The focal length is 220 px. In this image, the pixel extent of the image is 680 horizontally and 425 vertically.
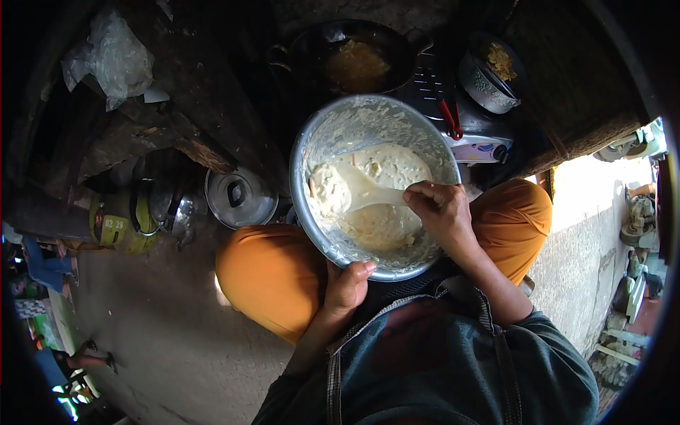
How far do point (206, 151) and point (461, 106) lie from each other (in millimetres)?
596

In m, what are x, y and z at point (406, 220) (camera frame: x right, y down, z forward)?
(0.100, 0.014, 0.314)

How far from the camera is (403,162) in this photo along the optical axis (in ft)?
1.081

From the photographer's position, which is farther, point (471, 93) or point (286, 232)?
point (471, 93)

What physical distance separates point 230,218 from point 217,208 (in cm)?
5.2

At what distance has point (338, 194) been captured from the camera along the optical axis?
27.7 cm

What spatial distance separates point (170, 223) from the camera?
1.564 ft

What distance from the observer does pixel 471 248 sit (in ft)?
0.682

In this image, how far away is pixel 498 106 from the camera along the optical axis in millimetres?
409

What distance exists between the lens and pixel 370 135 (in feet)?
1.085

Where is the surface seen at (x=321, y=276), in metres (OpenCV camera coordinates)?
(-0.023, 0.088, 0.285)

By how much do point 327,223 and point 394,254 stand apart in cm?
10.0

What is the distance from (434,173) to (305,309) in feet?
0.913

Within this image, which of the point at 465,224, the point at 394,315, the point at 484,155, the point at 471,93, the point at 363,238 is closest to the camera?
the point at 465,224

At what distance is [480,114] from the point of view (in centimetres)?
48.0

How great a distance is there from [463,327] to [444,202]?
14.6 cm

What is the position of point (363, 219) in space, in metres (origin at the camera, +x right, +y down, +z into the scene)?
(0.035, 0.013, 0.307)

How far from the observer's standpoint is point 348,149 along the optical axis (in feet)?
1.066

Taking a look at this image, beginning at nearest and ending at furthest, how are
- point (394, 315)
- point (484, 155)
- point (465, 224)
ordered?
point (465, 224) → point (394, 315) → point (484, 155)

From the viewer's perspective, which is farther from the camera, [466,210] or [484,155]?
[484,155]

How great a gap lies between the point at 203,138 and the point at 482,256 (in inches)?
14.55

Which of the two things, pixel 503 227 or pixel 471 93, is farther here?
pixel 471 93

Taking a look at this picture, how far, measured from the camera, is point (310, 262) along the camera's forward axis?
0.919 feet
